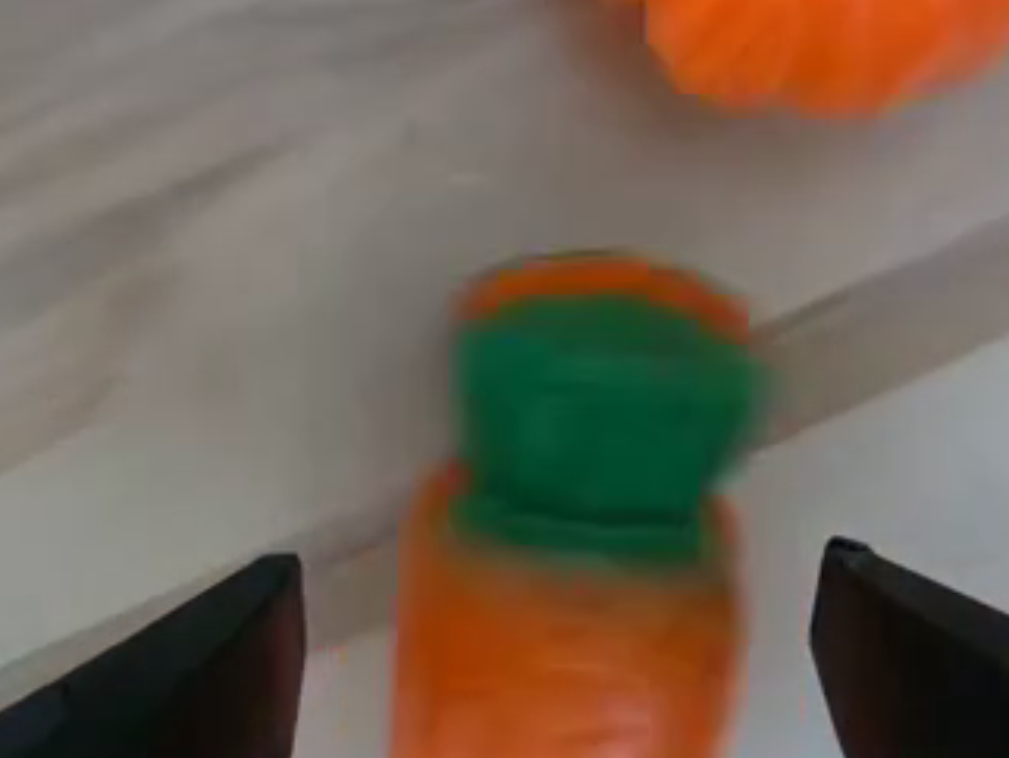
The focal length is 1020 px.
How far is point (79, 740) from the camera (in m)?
0.07
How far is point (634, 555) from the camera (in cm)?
10.8
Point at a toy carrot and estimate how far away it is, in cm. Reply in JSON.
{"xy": [568, 615], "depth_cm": 10.5}
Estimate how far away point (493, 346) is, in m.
0.12
